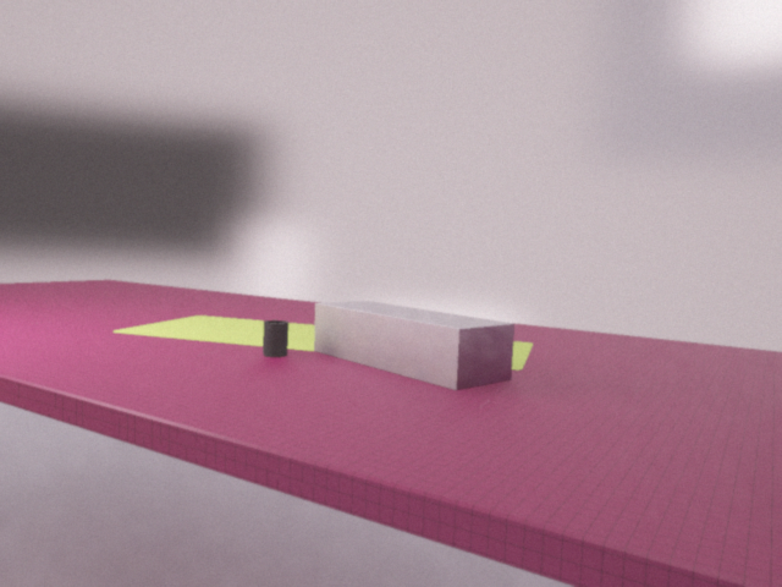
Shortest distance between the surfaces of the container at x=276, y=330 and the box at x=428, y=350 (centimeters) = 4.2 centimetres
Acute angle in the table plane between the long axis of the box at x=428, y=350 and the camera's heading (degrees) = 42 deg
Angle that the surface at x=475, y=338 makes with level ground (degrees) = 90 deg
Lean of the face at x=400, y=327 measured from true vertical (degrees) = 0 deg
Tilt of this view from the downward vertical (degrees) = 85 deg
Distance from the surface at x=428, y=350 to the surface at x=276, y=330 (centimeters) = 21.2 centimetres
